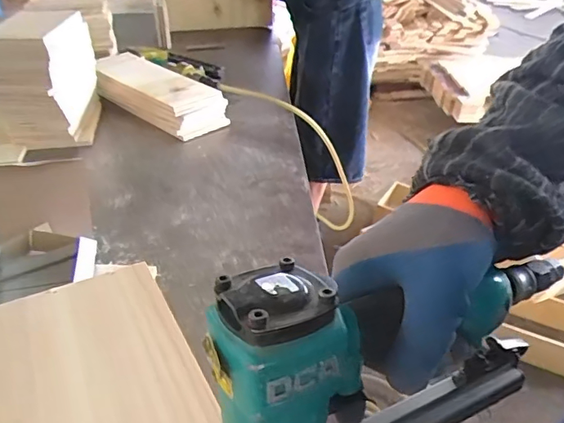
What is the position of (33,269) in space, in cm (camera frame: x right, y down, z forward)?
(-30.8, 7.1, 63.4)

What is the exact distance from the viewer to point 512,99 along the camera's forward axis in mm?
339

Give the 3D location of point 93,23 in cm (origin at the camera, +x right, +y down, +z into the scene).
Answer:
(-47.6, -47.6, 129.6)

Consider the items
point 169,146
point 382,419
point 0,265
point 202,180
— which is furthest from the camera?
point 169,146

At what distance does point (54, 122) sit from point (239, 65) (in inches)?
27.64

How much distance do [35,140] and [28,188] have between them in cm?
34.5

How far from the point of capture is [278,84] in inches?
63.36

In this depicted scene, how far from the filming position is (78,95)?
1146mm

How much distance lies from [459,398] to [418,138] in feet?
8.304

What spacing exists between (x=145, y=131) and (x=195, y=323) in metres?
0.545

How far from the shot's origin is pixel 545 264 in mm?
360

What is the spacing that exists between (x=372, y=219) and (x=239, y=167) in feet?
3.894

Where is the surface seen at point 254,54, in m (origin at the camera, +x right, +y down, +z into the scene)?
(-0.083, -0.477, 1.553)

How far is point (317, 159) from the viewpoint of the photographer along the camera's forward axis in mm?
1636

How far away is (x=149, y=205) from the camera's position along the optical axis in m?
0.812

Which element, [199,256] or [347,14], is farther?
[347,14]

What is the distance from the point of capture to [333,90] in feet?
5.067

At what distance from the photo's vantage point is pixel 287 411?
0.238 metres

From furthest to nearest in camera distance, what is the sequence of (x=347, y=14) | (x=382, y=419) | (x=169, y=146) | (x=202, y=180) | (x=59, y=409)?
(x=347, y=14)
(x=169, y=146)
(x=202, y=180)
(x=59, y=409)
(x=382, y=419)

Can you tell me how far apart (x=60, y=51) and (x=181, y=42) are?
57.1 centimetres

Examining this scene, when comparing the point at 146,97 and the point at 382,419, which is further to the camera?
the point at 146,97

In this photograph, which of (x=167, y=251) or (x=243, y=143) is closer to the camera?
(x=167, y=251)

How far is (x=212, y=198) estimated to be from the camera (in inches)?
32.69
